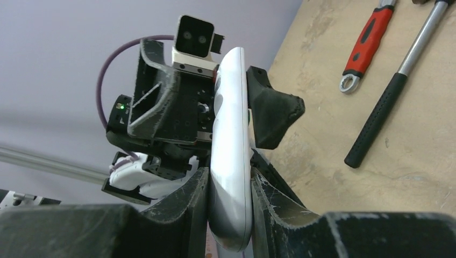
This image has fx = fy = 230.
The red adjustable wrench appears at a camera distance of 13.3 in.
